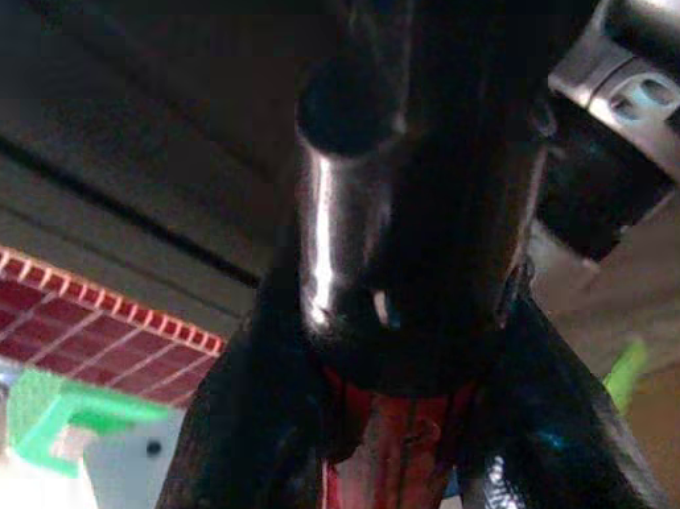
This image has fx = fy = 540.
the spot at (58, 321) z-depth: 554 millimetres
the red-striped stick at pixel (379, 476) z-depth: 76 millimetres
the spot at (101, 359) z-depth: 619 millimetres
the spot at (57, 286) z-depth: 522 millimetres
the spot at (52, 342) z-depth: 585 millimetres
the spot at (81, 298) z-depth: 534 millimetres
